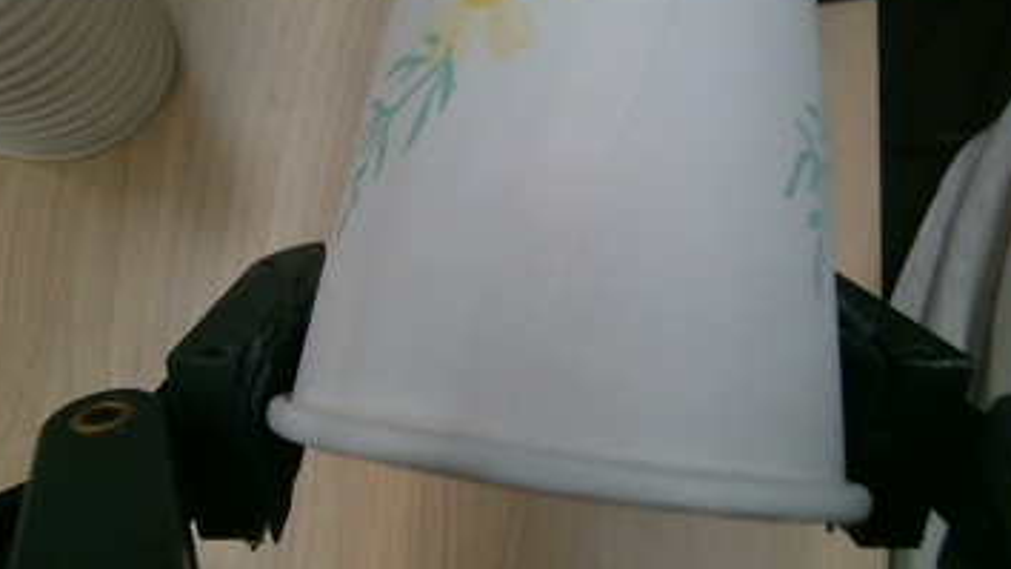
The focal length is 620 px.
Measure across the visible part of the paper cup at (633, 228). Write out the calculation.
Real span ≈ 5.7 cm
Endpoints: (341, 228), (829, 228)
Span in the image = 829 - 341 = 488 px
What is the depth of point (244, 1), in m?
0.20
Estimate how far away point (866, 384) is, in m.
0.08
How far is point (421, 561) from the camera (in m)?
0.18
